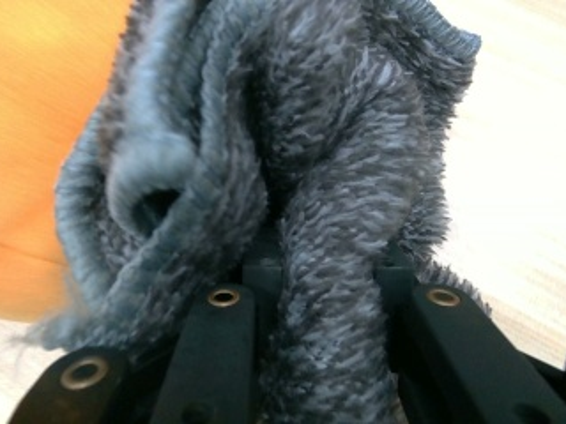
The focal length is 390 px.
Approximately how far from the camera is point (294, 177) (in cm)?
8.5

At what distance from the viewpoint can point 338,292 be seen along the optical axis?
0.241ft

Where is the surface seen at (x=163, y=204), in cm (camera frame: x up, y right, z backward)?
(0.2, -2.5, -7.9)

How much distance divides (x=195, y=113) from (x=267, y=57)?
0.059ft

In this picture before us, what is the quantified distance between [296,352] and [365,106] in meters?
0.052

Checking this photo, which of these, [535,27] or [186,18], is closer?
[186,18]

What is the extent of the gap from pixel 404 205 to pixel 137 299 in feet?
0.189

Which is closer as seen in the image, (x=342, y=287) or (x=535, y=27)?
(x=342, y=287)

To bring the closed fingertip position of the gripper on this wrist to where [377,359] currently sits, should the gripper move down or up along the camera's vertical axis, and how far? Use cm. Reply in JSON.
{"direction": "down", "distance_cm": 2.1}

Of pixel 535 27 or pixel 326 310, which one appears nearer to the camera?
pixel 326 310

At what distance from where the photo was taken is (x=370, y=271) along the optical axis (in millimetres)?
76

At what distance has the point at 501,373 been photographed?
2.07 inches

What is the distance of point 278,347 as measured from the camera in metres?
0.075

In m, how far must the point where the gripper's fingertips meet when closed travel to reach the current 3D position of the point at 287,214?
0.029

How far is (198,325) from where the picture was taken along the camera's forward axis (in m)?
0.062

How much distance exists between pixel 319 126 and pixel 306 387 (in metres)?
0.051

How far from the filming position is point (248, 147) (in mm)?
81

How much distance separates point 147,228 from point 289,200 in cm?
3.1

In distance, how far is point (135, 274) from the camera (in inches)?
3.01

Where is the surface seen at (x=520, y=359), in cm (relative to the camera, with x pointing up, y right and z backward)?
(-2.1, 3.4, -5.6)

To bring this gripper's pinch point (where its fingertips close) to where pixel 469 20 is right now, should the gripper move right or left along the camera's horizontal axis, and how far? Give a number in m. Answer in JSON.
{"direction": "right", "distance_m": 0.083}

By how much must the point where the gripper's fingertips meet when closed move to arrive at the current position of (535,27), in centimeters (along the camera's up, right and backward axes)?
(9.4, 11.2, -6.9)

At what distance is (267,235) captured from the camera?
0.288ft

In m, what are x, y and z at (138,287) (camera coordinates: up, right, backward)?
(-0.015, -0.029, -0.076)

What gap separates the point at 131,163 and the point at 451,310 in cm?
6.3
